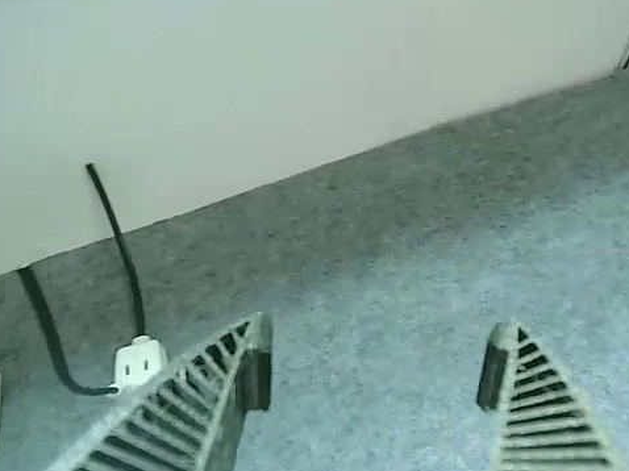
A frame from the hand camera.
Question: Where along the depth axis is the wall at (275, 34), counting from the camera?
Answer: Roughly 36 centimeters.

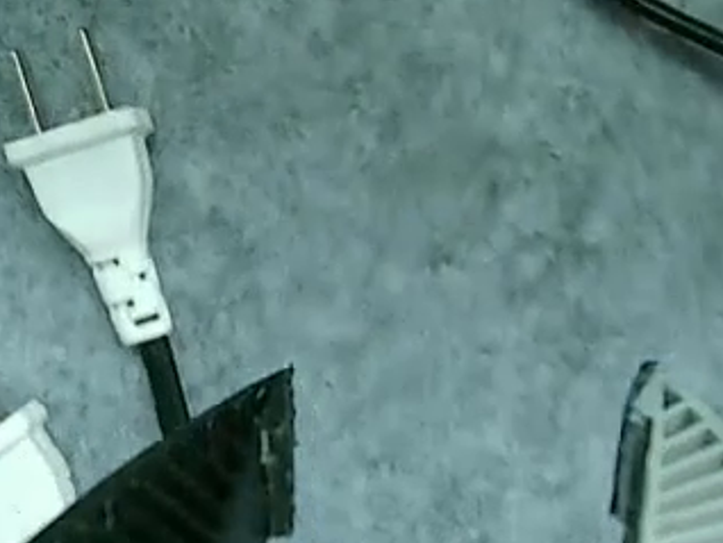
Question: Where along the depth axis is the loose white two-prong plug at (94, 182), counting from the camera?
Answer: Roughly 18 centimeters.

